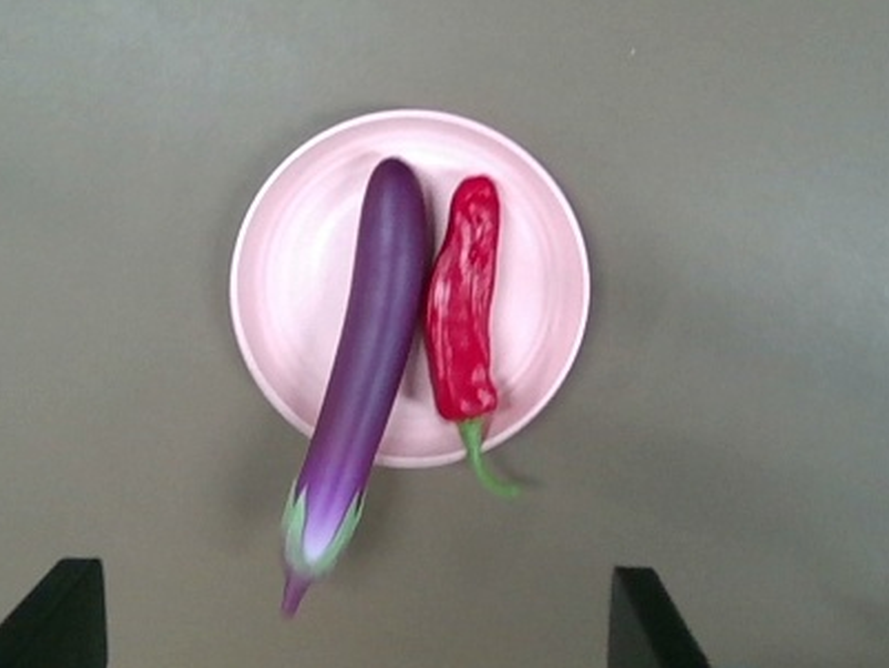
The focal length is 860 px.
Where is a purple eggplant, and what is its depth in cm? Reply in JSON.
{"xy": [366, 349], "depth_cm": 45.4}
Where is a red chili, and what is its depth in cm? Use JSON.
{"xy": [462, 302], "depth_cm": 46.5}
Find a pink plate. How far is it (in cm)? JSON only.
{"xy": [298, 269], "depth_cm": 49.6}
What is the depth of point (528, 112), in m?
0.488
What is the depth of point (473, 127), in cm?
46.1
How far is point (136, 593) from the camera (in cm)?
53.5
